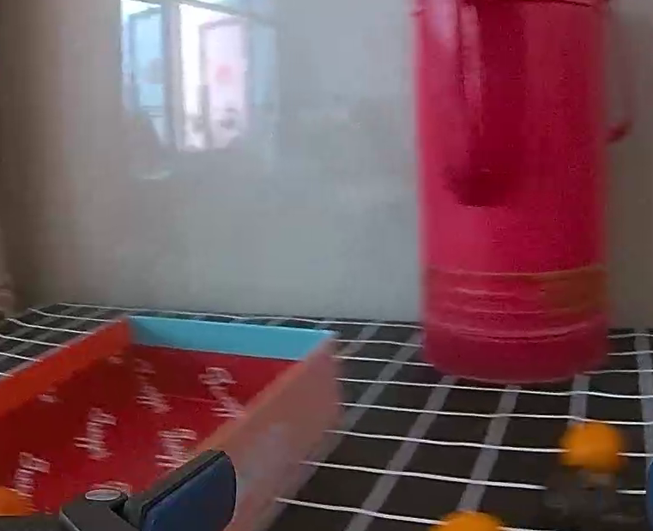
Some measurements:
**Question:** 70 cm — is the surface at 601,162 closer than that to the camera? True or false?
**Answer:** True

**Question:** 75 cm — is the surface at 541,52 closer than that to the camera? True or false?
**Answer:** True

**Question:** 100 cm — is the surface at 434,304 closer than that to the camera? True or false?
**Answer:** True

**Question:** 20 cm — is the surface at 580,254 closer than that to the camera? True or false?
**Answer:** False

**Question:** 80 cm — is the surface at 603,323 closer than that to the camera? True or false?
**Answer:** True

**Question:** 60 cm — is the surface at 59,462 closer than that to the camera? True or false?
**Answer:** True

